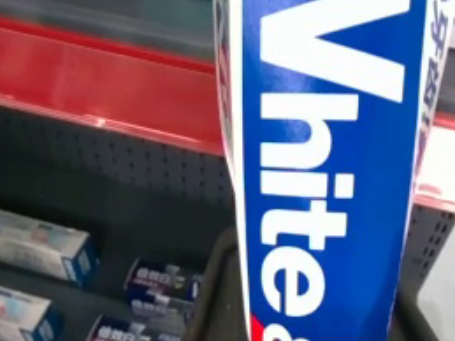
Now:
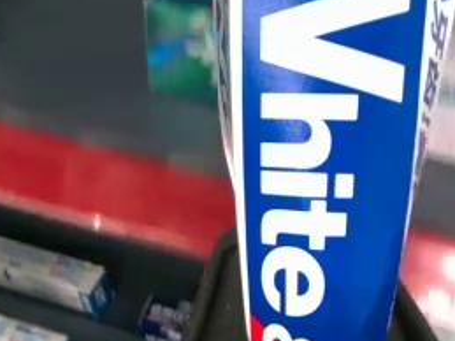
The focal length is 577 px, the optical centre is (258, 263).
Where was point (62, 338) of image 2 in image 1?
[45, 302]
